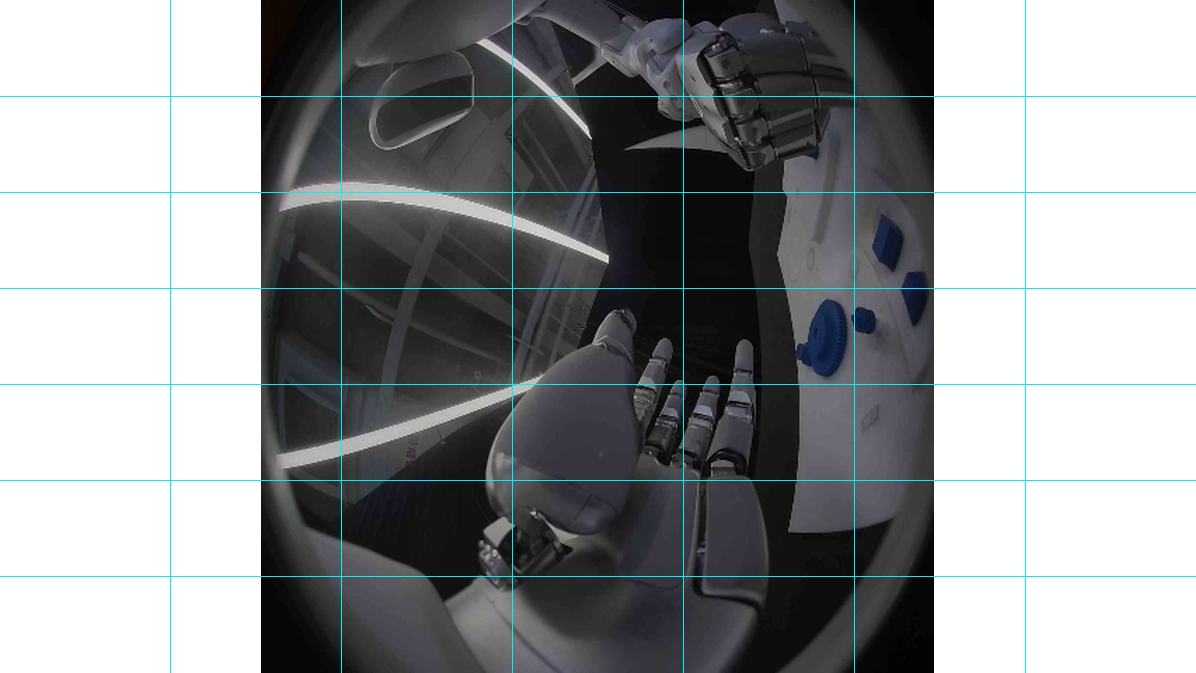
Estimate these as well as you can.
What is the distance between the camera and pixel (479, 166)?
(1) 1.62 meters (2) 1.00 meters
(1) 1.62 meters

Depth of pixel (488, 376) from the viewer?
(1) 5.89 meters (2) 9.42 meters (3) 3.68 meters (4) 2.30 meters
(4) 2.30 meters

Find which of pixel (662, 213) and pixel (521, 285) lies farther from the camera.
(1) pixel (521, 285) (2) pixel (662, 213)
(1) pixel (521, 285)

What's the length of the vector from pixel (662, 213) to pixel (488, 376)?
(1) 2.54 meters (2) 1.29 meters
(1) 2.54 meters

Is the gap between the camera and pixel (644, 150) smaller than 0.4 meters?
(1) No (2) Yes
(1) No

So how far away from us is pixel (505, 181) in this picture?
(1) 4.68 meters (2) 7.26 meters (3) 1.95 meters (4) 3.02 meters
(3) 1.95 meters

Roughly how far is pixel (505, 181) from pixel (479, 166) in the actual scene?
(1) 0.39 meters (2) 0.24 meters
(1) 0.39 meters

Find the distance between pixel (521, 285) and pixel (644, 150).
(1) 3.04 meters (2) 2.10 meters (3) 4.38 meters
(2) 2.10 meters

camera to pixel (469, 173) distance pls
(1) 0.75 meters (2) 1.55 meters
(2) 1.55 meters

